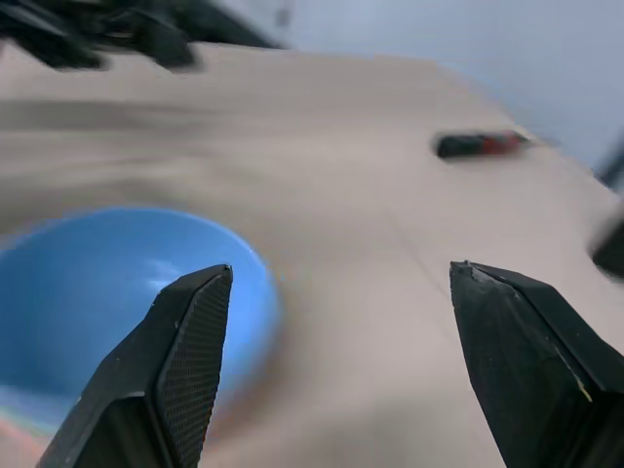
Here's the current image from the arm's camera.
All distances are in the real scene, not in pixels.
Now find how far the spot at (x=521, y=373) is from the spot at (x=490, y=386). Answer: 0.5 in
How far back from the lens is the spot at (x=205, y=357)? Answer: 3.0 in
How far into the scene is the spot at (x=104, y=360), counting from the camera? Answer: 2.4 in
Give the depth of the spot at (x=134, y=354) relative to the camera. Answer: 2.4 in
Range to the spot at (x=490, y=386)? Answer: 3.1 in
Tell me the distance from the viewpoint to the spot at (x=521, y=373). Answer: 2.7 in
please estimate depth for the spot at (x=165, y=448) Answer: 2.4 in
